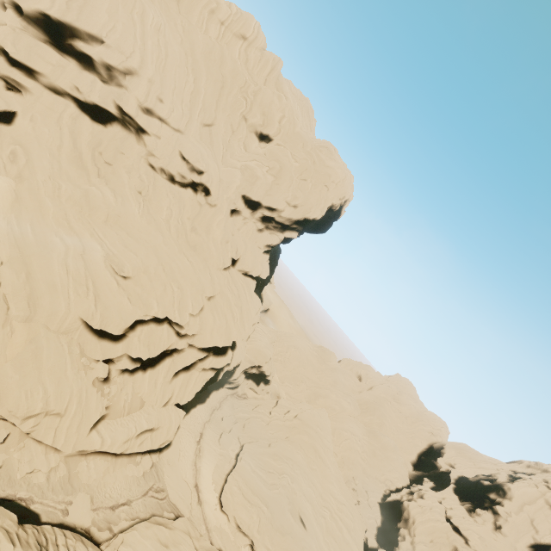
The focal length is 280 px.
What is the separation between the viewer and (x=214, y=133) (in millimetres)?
34438

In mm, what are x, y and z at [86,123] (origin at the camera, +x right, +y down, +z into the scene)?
(-19271, -15495, 28094)

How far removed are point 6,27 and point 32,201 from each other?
15440 mm

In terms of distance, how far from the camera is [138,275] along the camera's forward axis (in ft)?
85.5

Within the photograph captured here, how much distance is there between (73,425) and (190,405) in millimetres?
23939

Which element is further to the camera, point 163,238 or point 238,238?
point 238,238

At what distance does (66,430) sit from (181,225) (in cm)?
2164

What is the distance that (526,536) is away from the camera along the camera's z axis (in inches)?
1759

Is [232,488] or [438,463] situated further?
[438,463]

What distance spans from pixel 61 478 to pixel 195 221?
2662 cm

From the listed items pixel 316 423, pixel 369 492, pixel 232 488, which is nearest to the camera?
pixel 232 488

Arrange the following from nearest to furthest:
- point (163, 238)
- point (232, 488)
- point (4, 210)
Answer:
point (4, 210) → point (163, 238) → point (232, 488)

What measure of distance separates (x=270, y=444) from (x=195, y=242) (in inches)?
1339

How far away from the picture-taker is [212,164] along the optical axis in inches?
1268

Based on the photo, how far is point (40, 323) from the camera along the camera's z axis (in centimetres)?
2106

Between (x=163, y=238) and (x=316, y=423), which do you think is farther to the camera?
(x=316, y=423)

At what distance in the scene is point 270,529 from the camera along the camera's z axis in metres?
35.7

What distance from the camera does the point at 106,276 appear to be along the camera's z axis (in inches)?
968

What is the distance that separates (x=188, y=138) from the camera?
31.7m

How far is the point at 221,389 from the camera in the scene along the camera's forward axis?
53844 millimetres

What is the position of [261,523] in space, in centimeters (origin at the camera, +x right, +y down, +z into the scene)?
(-181, 3156, 3512)

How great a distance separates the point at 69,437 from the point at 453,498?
6890 centimetres

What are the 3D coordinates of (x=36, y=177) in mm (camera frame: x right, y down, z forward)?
(-21138, -8646, 24375)
